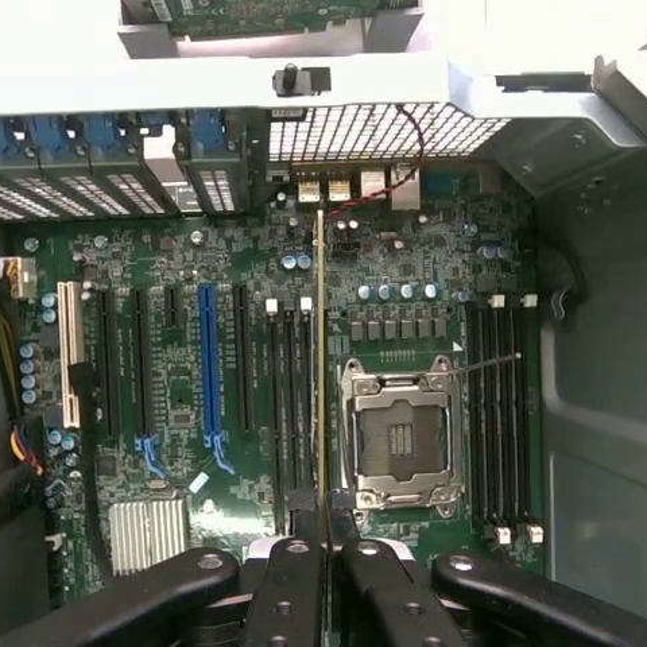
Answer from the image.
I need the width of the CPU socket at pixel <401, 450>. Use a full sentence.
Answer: In reality, the CPU socket at pixel <401, 450> is 75 millimeters wide.
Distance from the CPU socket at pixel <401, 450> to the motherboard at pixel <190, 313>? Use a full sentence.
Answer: The estimated distance from the CPU socket at pixel <401, 450> to the motherboard at pixel <190, 313> is 156 millimeters.
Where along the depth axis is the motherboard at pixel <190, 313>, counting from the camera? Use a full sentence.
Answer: The depth of the motherboard at pixel <190, 313> is 327 millimeters.
